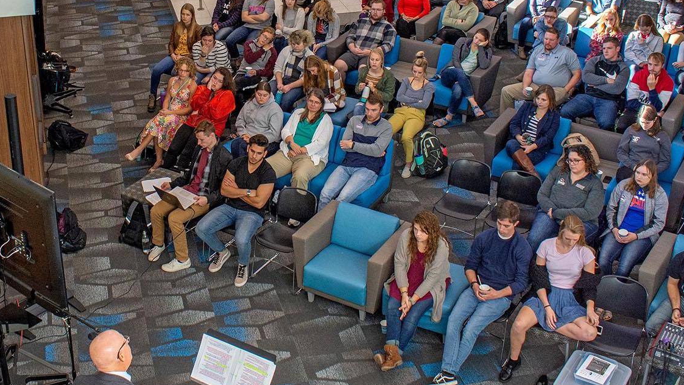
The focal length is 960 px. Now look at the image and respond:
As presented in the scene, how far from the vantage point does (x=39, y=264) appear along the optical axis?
5.99 meters

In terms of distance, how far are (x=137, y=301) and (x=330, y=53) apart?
4.66 meters

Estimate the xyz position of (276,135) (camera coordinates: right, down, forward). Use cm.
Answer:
(-66, -57, 969)

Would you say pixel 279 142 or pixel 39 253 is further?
pixel 279 142

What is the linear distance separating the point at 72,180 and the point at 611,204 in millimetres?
5403

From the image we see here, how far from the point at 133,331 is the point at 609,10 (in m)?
6.71

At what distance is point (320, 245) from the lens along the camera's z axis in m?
8.11

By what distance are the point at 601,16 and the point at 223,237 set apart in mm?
5490

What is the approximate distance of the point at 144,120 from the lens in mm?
11344

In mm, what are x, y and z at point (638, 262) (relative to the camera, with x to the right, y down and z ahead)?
(2439, 573, 8061)

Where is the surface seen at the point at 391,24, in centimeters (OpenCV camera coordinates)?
(63, -211, 1212)

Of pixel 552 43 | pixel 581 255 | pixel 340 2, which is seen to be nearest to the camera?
pixel 581 255

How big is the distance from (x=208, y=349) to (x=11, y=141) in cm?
265

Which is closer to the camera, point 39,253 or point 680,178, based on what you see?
point 39,253

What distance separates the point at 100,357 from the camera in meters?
4.94

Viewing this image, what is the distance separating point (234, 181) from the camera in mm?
8460

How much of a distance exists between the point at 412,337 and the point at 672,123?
3919 millimetres

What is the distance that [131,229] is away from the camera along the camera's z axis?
29.2ft

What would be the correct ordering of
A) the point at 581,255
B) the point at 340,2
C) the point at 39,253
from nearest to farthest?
1. the point at 39,253
2. the point at 581,255
3. the point at 340,2

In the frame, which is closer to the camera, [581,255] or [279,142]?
[581,255]

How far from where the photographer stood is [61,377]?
7168 mm

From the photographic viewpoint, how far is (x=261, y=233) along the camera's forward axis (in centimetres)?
842

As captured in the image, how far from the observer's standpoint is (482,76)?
36.5 ft
